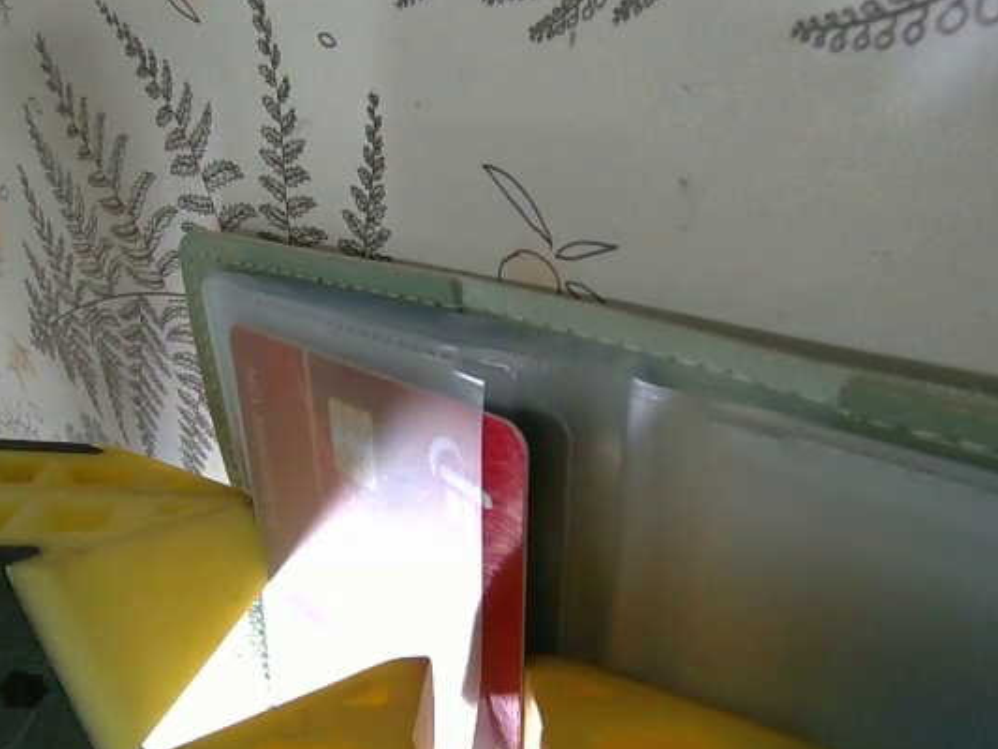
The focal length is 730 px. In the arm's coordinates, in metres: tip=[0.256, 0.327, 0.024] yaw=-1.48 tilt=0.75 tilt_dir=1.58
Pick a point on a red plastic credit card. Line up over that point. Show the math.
Red plastic credit card: at (506, 506)
Spot straight below the gripper: (479, 687)
Offset right in the picture ≈ 0.005 m
Offset up in the picture ≈ 0.029 m
Picture right, in the arm's axes = (cos(yaw), sin(yaw)) = (cos(-1.48), sin(-1.48)) = (0.091, -0.996)
Picture up, in the arm's axes = (-sin(yaw), cos(yaw)) = (0.996, 0.091)
Move = offset right · picture right + offset up · picture up = 0.005 · (0.091, -0.996) + 0.029 · (0.996, 0.091) = (0.029, -0.002) m
Goal = tip + move = (0.256, 0.327) + (0.029, -0.002) = (0.285, 0.325) m
Length of the move = √(0.029² + (-0.002)²) = 0.029 m
Lined up before moving (within 0.02 m)? 0.029 ≥ 0.02, so no
